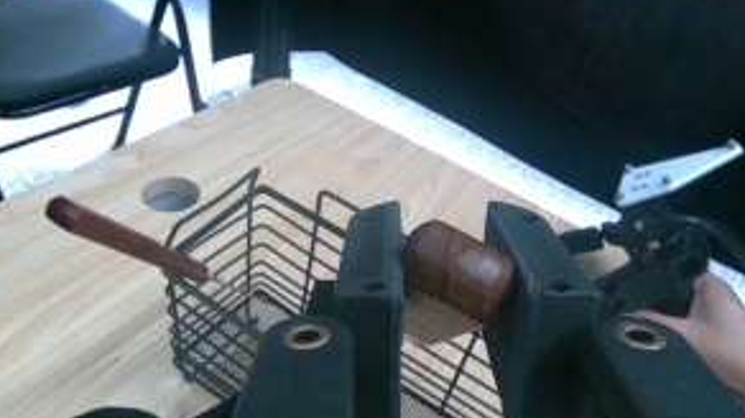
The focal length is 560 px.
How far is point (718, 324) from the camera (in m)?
0.429
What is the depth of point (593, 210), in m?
1.466
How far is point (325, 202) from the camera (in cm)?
52.9
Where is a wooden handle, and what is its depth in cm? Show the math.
Position in the image: (455, 266)
Edge pixels: (441, 299), (472, 240)
Apparent span = sqrt((472 - 441)^2 + (299 - 240)^2) = 67 px
Actual span ≈ 1.1 cm
Distance from the camera = focal length * actual span / apparent span = 560 * 1.1 / 67 = 9.2 cm
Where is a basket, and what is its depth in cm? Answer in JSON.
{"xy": [276, 273], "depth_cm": 45.0}
